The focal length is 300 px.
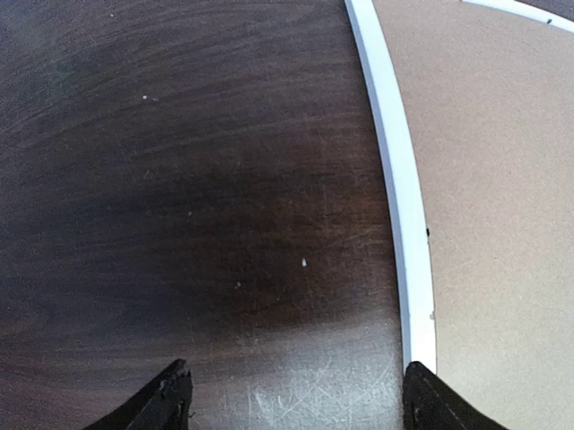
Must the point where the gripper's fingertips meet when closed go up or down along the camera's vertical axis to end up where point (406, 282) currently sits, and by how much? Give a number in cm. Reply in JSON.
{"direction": "up", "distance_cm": 2.1}

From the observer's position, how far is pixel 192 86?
7.02 inches

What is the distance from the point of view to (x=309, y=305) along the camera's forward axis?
0.539 ft

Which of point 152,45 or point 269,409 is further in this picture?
point 152,45

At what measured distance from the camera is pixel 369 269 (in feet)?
0.546

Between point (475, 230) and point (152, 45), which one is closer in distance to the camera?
point (475, 230)

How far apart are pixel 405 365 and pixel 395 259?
0.208 feet

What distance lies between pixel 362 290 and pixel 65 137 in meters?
0.234

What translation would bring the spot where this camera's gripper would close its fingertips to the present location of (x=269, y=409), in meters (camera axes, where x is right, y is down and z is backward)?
(-0.016, 0.059, -0.065)

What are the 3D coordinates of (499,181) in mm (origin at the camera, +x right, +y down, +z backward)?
(135, -28, -167)

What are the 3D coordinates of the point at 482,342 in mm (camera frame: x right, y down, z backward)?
(120, 76, -156)

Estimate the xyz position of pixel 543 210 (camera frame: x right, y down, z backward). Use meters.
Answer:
(0.177, -0.009, -0.165)

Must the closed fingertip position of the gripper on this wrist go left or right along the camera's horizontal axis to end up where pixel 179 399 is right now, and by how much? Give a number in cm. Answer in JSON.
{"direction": "left", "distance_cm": 3.8}

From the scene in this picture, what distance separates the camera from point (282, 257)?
0.167 m

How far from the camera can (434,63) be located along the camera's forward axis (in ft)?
0.580

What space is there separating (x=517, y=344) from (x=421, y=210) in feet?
0.400

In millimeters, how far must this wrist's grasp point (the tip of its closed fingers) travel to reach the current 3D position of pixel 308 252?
83

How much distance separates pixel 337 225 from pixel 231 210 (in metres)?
0.061

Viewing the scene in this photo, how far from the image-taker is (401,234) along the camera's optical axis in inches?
6.13

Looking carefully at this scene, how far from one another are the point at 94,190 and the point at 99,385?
0.442 feet

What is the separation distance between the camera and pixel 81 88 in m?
0.180

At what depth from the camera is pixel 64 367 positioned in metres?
0.159

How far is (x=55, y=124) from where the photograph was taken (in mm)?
177

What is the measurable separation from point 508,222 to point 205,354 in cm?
20.7

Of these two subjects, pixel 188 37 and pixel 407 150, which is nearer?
pixel 407 150
